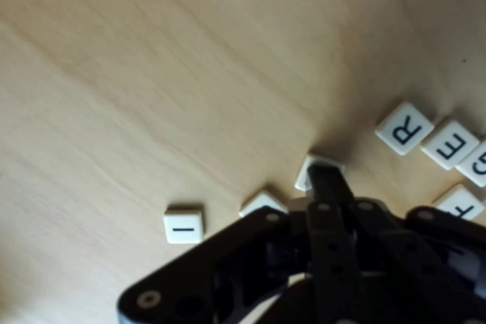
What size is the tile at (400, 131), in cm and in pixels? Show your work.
True span ~ 1.9 cm
Edge pixels: (388, 144), (420, 112)
Apparent span = sqrt((420 - 388)**2 + (144 - 112)**2) = 45 px
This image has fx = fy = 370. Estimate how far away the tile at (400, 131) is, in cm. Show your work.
Depth = focal length * true span / apparent span = 370 * 1.9 / 45 = 15.6 cm
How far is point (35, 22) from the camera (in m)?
0.15
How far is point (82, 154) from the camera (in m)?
0.17
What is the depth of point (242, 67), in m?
0.15
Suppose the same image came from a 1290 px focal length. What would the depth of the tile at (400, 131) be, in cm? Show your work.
Depth = focal length * true span / apparent span = 1290 * 1.9 / 45 = 54.5 cm
